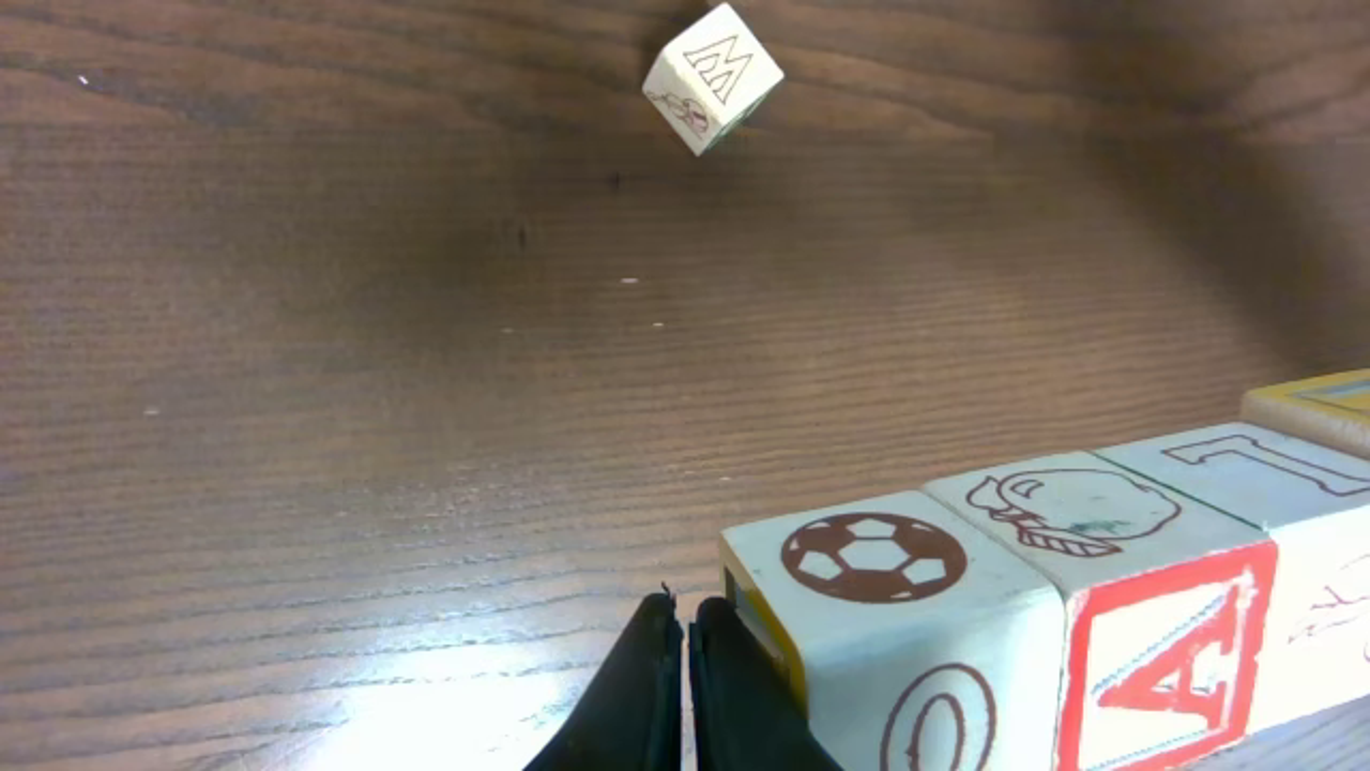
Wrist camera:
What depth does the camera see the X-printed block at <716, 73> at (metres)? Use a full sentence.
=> The camera sees the X-printed block at <716, 73> at a depth of 0.217m.
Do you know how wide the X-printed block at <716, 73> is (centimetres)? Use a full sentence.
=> The X-printed block at <716, 73> is roughly 3.8cm across.
